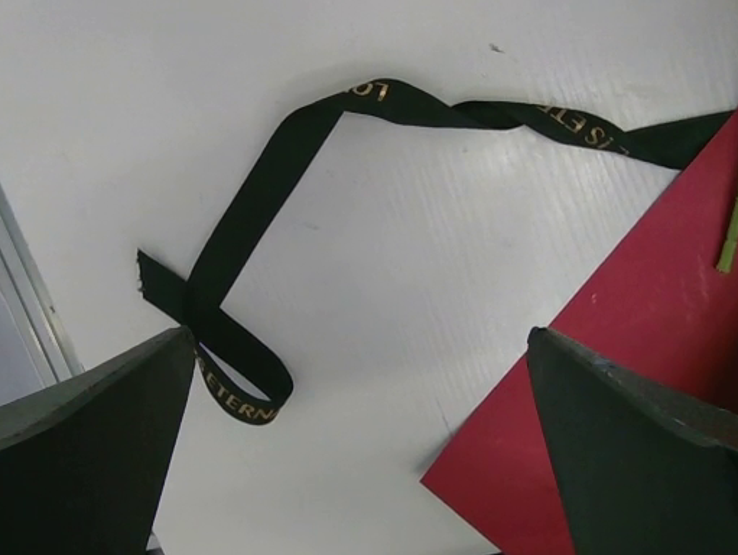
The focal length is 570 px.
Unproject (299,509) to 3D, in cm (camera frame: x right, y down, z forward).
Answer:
(-4.3, 14.3, 35.0)

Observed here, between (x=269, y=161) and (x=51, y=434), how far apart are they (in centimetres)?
23.8

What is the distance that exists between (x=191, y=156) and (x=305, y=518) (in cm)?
22.7

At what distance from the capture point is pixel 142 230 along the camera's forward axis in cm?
32.6

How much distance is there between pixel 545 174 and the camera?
0.286m

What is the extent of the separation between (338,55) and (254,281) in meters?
0.130

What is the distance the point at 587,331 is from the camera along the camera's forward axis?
0.300 m

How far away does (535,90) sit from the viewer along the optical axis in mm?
278

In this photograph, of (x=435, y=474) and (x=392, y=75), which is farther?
(x=435, y=474)

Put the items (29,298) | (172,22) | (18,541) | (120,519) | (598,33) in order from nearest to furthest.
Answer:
(18,541) → (120,519) → (598,33) → (172,22) → (29,298)

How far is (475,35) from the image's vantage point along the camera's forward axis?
0.277 m

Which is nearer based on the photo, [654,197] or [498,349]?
[654,197]

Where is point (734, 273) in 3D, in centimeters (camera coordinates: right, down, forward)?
(18.3, -0.2, 28.2)

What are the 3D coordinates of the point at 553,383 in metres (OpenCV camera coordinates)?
(0.042, 0.024, 0.128)

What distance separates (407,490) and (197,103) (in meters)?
0.251

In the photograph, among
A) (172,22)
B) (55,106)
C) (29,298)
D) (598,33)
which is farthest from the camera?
(29,298)

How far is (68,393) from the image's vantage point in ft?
0.316

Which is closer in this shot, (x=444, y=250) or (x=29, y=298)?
(x=444, y=250)

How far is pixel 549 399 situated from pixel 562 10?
0.213 meters

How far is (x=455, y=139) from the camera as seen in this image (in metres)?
0.289

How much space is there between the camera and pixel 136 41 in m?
0.303

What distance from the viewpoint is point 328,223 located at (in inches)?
12.13

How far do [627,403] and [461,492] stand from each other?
0.850ft
